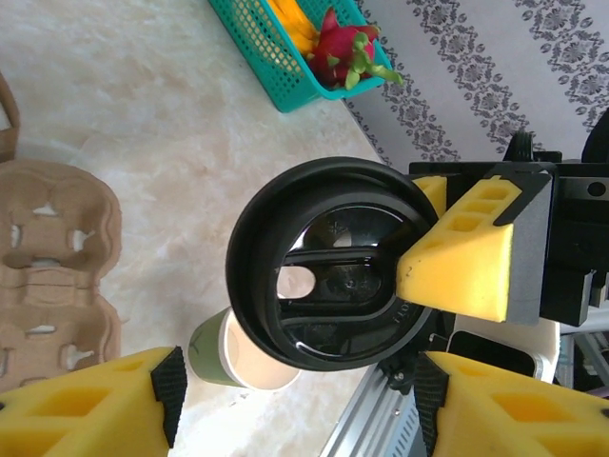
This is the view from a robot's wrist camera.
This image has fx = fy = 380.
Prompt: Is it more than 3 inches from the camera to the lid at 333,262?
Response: Yes

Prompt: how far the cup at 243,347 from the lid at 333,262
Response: Approx. 8.2 inches

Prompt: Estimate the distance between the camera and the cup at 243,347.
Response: Approx. 12.4 inches

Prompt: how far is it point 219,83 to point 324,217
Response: Approx. 19.1 inches

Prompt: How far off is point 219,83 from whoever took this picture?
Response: Approx. 21.5 inches

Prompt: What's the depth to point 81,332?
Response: Approx. 12.8 inches

